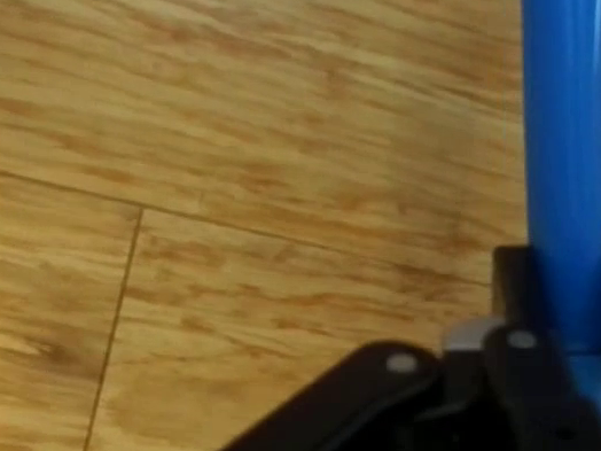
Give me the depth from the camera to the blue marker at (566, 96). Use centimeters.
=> Close to 15.2 centimeters.
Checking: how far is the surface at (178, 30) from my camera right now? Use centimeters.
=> The depth is 20.2 centimeters.
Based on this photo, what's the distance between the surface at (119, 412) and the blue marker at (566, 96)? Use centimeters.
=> I'd say 12.8 centimeters.
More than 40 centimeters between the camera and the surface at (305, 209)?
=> no
